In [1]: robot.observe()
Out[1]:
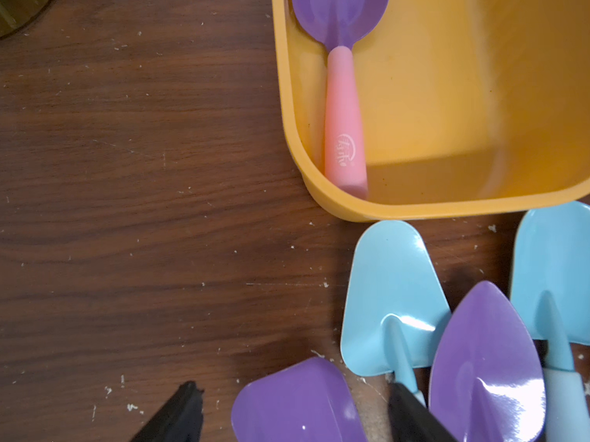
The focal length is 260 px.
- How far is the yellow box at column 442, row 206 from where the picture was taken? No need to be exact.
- 5 inches.
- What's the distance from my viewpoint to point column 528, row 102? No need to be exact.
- 7 inches.
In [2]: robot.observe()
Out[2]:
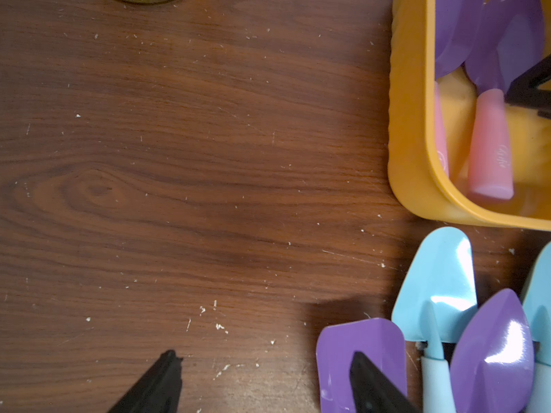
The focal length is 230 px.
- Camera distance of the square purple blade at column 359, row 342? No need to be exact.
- 7 inches.
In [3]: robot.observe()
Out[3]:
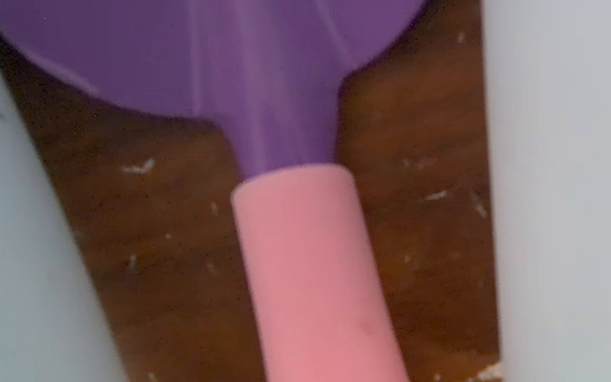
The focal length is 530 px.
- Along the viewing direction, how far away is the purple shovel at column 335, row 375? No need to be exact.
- 3 inches.
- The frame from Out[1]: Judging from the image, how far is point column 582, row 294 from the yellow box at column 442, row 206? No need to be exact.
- 6 inches.
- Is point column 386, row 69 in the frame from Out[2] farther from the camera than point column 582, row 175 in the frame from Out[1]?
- Yep.
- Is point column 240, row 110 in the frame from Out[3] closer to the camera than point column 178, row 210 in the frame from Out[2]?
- Yep.
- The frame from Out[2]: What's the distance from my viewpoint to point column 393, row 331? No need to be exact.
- 7 inches.
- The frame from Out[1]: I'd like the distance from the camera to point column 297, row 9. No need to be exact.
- 8 inches.
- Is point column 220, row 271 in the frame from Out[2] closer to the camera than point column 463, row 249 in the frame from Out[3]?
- Nope.
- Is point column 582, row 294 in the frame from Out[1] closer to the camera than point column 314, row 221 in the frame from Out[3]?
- Nope.
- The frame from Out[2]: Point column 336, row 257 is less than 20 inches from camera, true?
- Yep.
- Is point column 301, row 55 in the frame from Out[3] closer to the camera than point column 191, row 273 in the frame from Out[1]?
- Yep.
